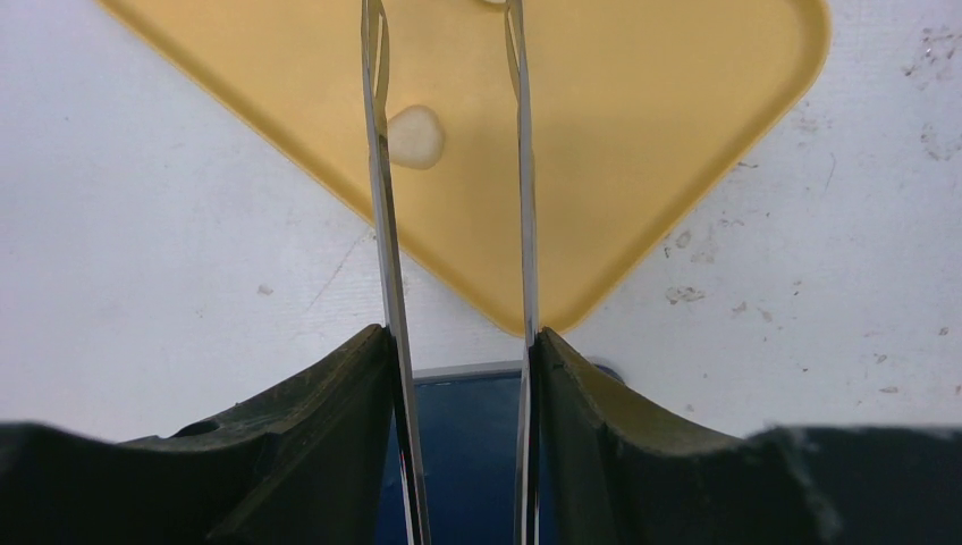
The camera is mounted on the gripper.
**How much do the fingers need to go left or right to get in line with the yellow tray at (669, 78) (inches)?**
About 3.9 inches to the right.

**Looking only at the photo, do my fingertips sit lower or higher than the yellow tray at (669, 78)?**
The fingertips are lower in the photo.

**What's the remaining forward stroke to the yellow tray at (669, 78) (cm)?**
About 15.2 centimetres along the axis.

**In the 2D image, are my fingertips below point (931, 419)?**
No.

